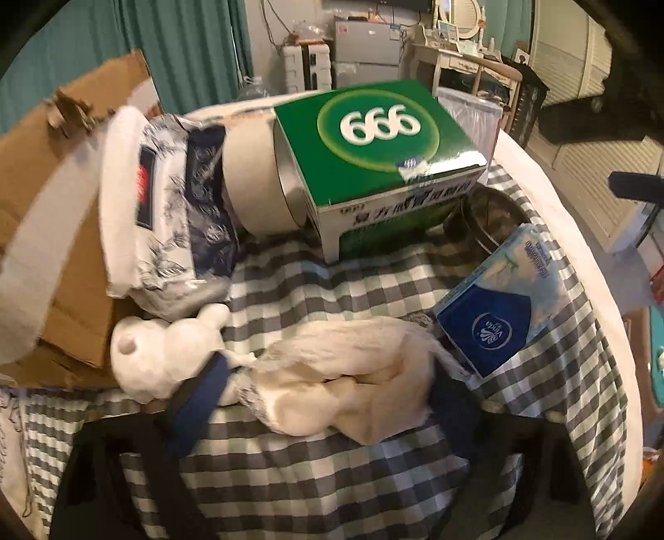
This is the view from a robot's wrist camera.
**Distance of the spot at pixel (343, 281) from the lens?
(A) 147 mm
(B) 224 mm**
(A)

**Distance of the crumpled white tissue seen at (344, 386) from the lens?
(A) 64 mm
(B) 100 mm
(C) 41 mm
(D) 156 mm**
(B)

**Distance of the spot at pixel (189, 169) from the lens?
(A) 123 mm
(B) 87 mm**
(A)

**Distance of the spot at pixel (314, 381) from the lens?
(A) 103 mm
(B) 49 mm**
(A)

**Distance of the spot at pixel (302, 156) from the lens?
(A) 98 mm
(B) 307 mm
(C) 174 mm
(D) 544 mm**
(A)

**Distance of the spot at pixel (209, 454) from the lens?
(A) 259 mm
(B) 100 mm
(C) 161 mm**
(B)

